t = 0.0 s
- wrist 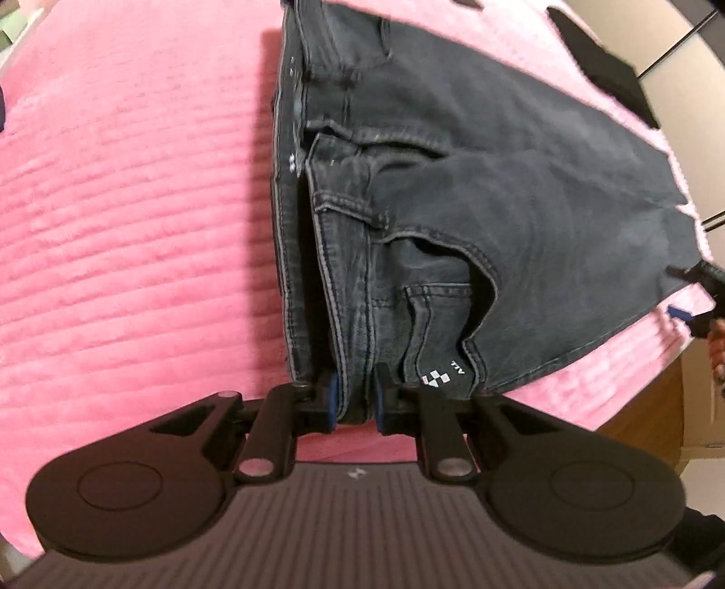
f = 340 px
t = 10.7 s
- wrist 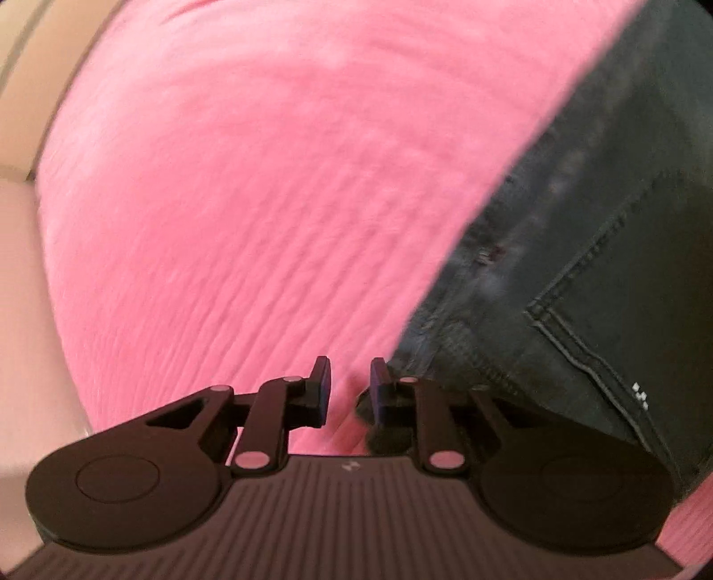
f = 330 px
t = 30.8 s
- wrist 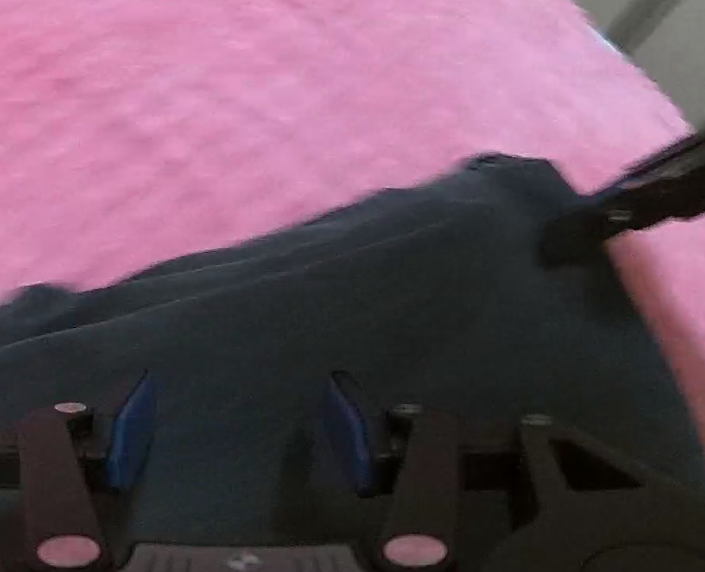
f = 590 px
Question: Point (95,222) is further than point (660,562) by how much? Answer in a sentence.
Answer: It's 16 centimetres farther away.

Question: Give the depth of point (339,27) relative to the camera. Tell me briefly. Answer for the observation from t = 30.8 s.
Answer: Approximately 32 centimetres.

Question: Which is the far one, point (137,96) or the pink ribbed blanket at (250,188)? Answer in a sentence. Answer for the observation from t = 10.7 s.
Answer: I think point (137,96).

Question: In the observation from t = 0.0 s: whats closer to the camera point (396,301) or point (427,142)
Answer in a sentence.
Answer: That would be point (396,301).

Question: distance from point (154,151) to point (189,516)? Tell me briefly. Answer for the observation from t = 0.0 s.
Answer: roughly 26 centimetres

